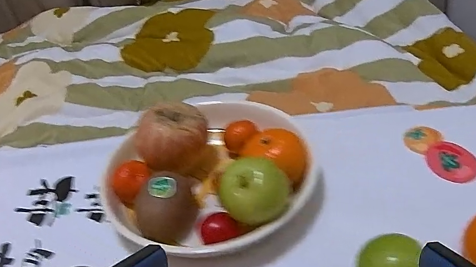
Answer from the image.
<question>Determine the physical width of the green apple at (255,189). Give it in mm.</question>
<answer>The green apple at (255,189): about 52 millimetres.</answer>
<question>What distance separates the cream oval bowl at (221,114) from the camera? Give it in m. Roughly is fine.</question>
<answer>Around 0.43 metres.</answer>
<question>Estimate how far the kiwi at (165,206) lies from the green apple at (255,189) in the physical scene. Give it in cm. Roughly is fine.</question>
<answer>It's about 8 centimetres.</answer>
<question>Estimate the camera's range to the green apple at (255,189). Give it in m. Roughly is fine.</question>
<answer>Approximately 0.29 metres.</answer>
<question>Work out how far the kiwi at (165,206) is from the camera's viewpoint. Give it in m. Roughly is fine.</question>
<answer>Its depth is about 0.31 metres.</answer>
